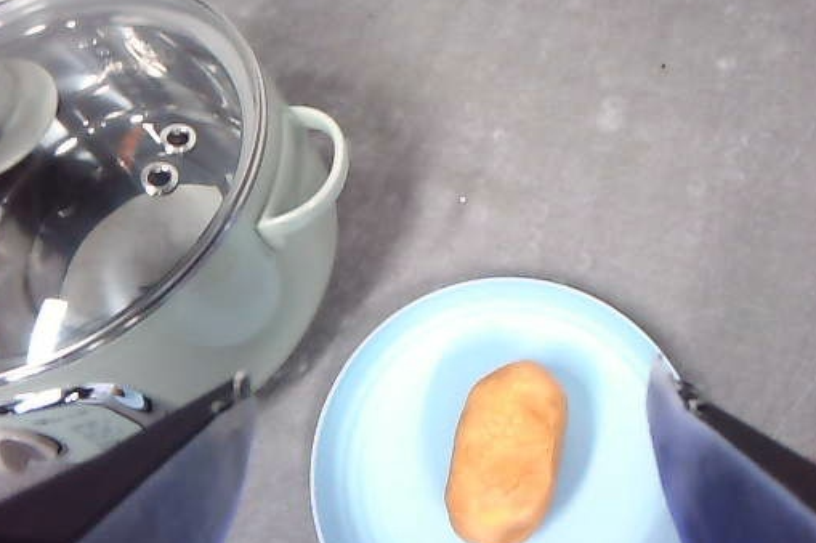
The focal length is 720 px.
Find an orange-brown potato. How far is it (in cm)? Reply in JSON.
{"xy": [508, 441], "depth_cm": 33.6}
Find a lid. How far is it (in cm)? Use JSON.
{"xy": [80, 225], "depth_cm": 47.0}
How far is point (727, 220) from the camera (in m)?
0.43
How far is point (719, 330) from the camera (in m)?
0.41
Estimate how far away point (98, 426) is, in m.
0.34
